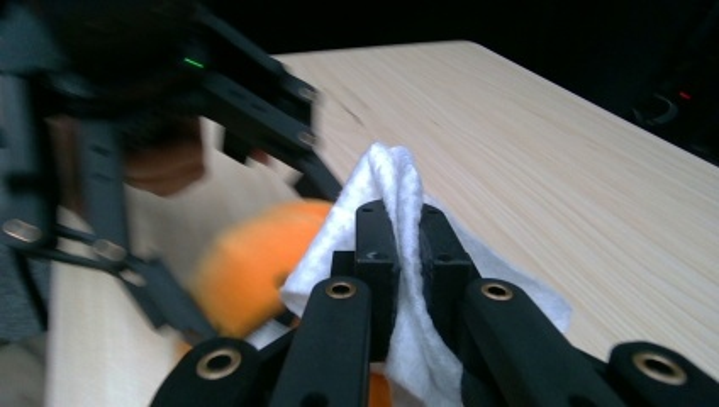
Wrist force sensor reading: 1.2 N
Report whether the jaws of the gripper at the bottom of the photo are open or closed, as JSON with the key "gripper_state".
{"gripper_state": "closed"}

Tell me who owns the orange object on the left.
Can't tell from the photo.

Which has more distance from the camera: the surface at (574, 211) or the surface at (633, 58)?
surface at (633, 58)

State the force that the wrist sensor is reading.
1.2 N

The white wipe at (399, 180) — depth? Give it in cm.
10.9

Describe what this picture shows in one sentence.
A black gripper pinches a white cloth above a pale wooden table, with a blurry orange object and a second black gripper device on the left.

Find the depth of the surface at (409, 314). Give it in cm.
8.0

